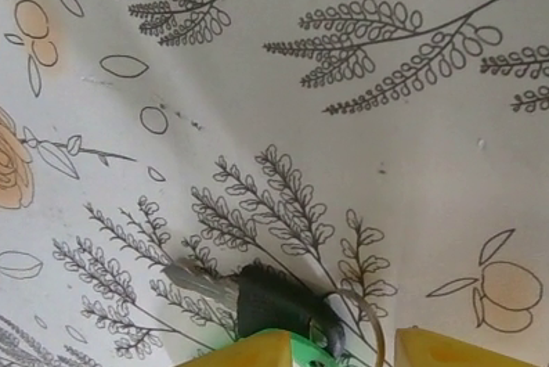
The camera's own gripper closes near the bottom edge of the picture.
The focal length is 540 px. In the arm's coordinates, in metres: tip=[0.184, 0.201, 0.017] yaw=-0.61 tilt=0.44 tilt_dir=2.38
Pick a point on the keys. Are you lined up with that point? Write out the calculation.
Keys: pixel (285, 309)
Going straight down, the gripper lands at: (360, 330)
Gap right in the picture: about -0.014 m
Gap up in the picture: about 0.002 m
Picture right, in the arm's axes = (cos(yaw), sin(yaw)) = (cos(-0.61), sin(-0.61)) = (0.820, -0.573)
Picture up, in the arm's axes = (-sin(yaw), cos(yaw)) = (0.573, 0.820)
Move = gap right * picture right + gap up * picture up = -0.014 * (0.820, -0.573) + 0.002 * (0.573, 0.820) = (-0.010, 0.010) m
New position = tip + move = (0.184, 0.201) + (-0.010, 0.010) = (0.174, 0.211) m
Length of the move = sqrt((-0.010)^2 + 0.010^2) = 0.014 m
Lined up (within 0.02 m)? 0.014 < 0.02, so yes
